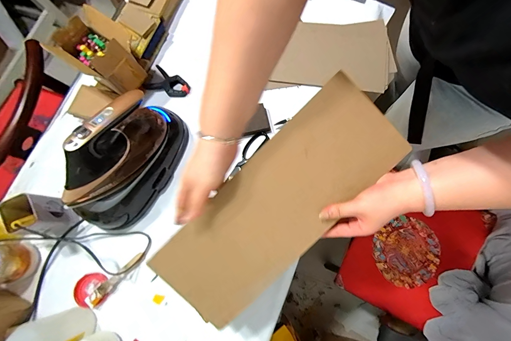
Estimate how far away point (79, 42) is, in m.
0.555
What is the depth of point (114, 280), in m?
0.581
